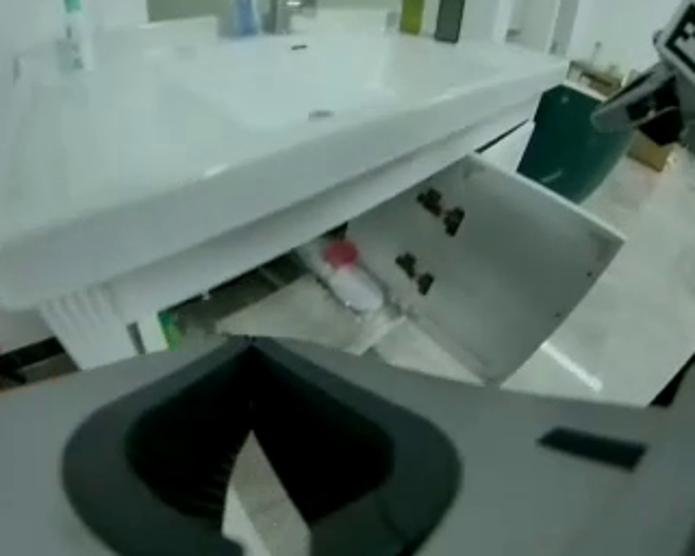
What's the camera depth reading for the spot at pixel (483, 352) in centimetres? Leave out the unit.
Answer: 75.5
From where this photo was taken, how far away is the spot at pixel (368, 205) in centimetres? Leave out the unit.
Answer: 39.4
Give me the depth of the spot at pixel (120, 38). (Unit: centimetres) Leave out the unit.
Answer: 36.3
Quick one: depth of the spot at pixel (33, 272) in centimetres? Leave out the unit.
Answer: 12.7
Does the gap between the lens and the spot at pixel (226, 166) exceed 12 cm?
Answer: yes
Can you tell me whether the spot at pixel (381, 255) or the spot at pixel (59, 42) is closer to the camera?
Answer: spot at pixel (59, 42)
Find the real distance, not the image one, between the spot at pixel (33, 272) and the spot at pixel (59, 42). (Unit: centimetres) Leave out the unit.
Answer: 51.1
